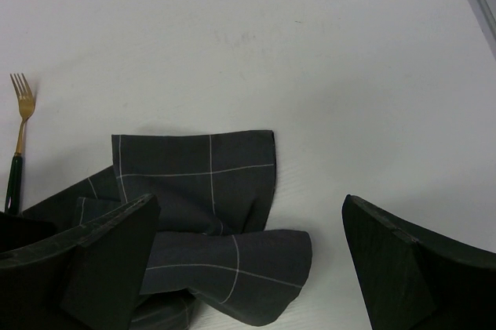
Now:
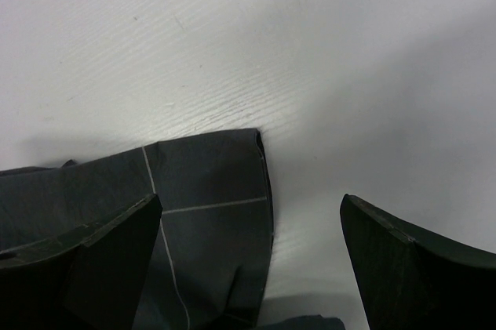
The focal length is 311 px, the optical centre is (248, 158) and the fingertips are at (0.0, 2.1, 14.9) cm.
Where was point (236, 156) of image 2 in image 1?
[259, 143]
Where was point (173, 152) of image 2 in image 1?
[226, 139]
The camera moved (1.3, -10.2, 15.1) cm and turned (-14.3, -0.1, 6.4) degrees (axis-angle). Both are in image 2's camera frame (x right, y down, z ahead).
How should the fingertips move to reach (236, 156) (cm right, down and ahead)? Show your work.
Same point in image 1: (259, 143)
Lens distortion: small
With the camera's turn undone = (259, 143) rotated by (14.3, 0.1, -6.4) degrees = (254, 61)
Parallax in y = 61 − 156 = -95 px
Pixels from centre = 61 − 158 = -97 px
Depth = (focal length × move down − pixels from centre × move ahead) / parallax = (311 × (-10.2) − (-97) × 15.1) / (-95) = (-3172.2 − (-1464.7)) / (-95) = -1707.5 / (-95) = 18.0 cm
Right of the camera = (x − centre x) × depth / focal length = (236 − 248) × 18.0 / 311 = -0.7 cm
Down from the camera = (y − centre y) × depth / focal length = (156 − 158) × 18.0 / 311 = -0.1 cm
Offset = (right, down, depth) − fingertips = (-0.7, -0.1, 18.0) − (0.0, 2.1, 14.9) = (-0.7, -2.2, 3.1) cm
Between the fingers? no
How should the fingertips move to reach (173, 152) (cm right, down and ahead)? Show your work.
Same point in image 1: (226, 139)
Lens distortion: small
With the camera's turn undone = (226, 139) rotated by (14.3, 0.1, -6.4) degrees = (219, 61)
Parallax in y = 61 − 152 = -91 px
Pixels from centre = 61 − 158 = -97 px
Depth = (focal length × move down − pixels from centre × move ahead) / parallax = (311 × (-10.2) − (-97) × 15.1) / (-91) = (-3172.2 − (-1464.7)) / (-91) = -1707.5 / (-91) = 18.8 cm
Right of the camera = (x − centre x) × depth / focal length = (173 − 248) × 18.8 / 311 = -4.5 cm
Down from the camera = (y − centre y) × depth / focal length = (152 − 158) × 18.8 / 311 = -0.4 cm
Offset = (right, down, depth) − fingertips = (-4.5, -0.4, 18.8) − (0.0, 2.1, 14.9) = (-4.5, -2.5, 3.9) cm
Between the fingers? no
